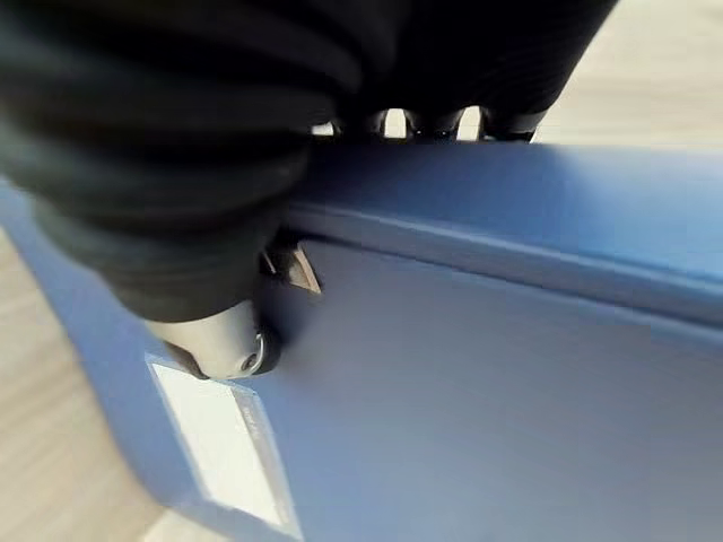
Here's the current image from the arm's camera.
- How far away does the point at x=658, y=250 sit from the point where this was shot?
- about 0.065 metres
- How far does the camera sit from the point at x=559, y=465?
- about 0.094 metres
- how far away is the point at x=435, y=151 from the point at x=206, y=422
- about 0.131 metres
